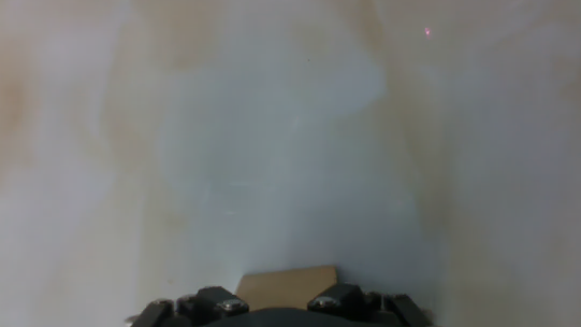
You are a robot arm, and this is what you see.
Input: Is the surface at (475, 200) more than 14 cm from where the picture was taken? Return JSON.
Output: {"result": true}
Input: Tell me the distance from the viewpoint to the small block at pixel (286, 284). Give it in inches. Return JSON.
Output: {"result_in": 9.8}
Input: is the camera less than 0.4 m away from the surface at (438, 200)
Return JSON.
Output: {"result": true}
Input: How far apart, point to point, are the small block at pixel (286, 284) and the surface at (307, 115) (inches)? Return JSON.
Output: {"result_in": 4.0}
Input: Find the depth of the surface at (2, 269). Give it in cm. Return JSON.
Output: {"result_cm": 30.7}
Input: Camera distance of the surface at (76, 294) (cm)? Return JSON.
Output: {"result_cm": 30.8}
